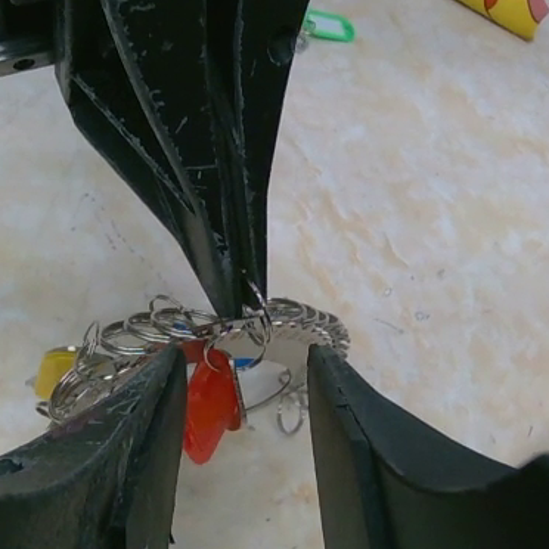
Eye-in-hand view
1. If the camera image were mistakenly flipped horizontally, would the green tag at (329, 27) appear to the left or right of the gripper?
Left.
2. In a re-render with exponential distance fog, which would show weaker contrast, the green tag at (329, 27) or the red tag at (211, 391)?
The green tag.
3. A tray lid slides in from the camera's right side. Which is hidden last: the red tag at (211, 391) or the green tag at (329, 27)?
The red tag.
